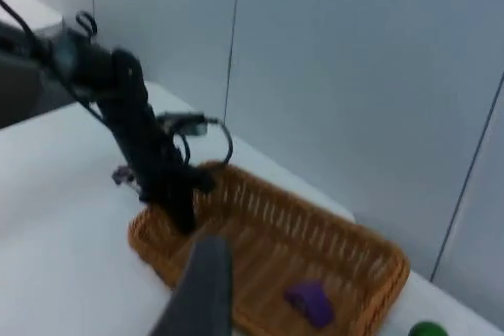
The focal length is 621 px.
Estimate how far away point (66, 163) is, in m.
0.979
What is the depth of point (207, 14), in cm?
103.4
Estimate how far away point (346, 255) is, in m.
0.781
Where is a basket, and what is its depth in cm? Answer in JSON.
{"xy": [353, 257], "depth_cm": 77.7}
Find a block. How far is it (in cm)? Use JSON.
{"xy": [309, 301], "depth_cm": 72.0}
